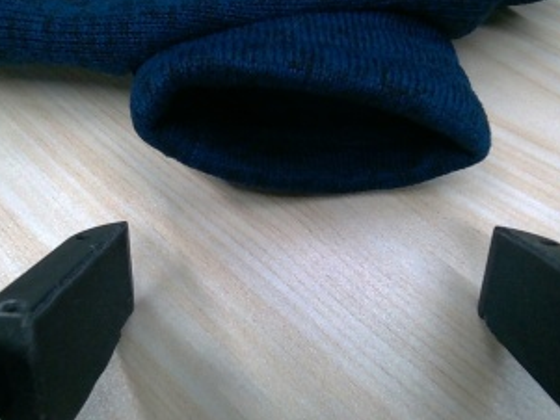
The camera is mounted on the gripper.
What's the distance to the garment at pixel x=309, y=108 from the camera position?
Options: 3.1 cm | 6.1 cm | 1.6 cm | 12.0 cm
12.0 cm
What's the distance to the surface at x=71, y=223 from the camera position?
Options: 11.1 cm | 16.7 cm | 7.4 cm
11.1 cm
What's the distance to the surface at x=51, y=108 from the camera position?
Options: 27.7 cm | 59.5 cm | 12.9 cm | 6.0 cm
12.9 cm
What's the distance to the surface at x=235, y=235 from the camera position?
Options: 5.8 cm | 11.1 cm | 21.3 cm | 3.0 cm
11.1 cm
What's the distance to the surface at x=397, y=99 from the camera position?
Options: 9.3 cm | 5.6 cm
9.3 cm
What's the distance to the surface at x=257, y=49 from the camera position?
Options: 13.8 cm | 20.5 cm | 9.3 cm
9.3 cm
